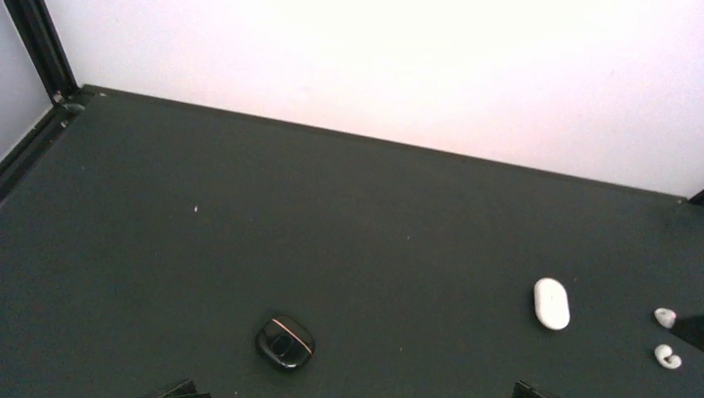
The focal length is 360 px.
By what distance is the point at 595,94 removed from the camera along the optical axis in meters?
0.549

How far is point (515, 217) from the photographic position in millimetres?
553

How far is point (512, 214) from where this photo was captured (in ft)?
1.829

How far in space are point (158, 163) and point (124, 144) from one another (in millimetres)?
57

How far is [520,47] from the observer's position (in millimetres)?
492

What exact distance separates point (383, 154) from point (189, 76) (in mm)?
311

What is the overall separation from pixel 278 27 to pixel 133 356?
0.408 meters

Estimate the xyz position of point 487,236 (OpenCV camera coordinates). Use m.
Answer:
(0.189, 0.050, 0.513)

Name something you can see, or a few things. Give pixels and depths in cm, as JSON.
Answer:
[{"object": "round black puck", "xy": [284, 341], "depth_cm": 33.7}]

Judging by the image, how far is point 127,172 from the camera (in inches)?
17.43

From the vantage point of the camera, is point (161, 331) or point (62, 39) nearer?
point (161, 331)

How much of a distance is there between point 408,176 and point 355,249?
0.554 feet

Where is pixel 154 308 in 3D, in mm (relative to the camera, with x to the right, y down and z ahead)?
(-194, 104, 347)

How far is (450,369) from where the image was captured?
0.376 m

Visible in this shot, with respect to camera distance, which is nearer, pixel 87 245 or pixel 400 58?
pixel 87 245

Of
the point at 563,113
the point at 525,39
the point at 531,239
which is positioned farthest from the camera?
the point at 563,113

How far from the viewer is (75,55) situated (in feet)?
1.641

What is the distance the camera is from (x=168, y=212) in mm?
419
